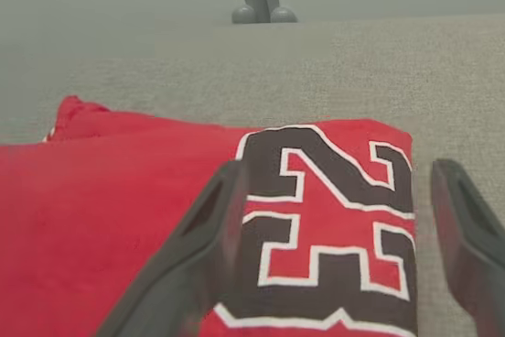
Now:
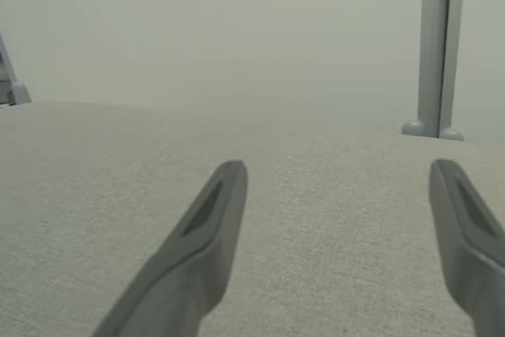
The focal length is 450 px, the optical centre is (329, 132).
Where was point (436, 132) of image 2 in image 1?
[267, 14]
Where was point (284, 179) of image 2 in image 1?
[4, 115]
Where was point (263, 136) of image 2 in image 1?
[3, 65]
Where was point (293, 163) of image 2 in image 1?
[23, 92]
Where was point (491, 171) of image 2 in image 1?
[253, 55]
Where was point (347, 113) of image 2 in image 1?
[168, 9]
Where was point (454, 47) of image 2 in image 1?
out of view
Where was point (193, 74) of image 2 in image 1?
out of view
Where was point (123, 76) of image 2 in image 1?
out of view
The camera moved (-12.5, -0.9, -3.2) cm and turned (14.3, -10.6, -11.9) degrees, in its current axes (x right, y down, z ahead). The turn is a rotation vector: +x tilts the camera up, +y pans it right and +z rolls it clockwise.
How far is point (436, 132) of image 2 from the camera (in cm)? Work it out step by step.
In image 1: (267, 14)
Lens distortion: small
Without the rotation = (267, 14) rotated by (-14.3, 10.6, 11.9) degrees = (364, 127)
Shift in x = 364 - 436 = -72 px
Pixels from centre = 364 - 329 = 35 px
Depth = (focal length * move right - pixels from centre * move ahead) / shift = (450 * (-12.5) - 35 * (-3.2)) / (-72) = (-5625 - (-112)) / (-72) = -5513 / (-72) = 76.6 cm
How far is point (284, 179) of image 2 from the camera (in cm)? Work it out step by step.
In image 1: (4, 115)
Lens distortion: small
Without the rotation = (4, 115) rotated by (-14.3, 10.6, 11.9) degrees = (114, 171)
Shift in x = 114 - 284 = -170 px
Pixels from centre = 114 - 329 = -215 px
Depth = (focal length * move right - pixels from centre * move ahead) / shift = (450 * (-12.5) - (-215) * (-3.2)) / (-170) = (-5625 - 688) / (-170) = -6313 / (-170) = 37.1 cm
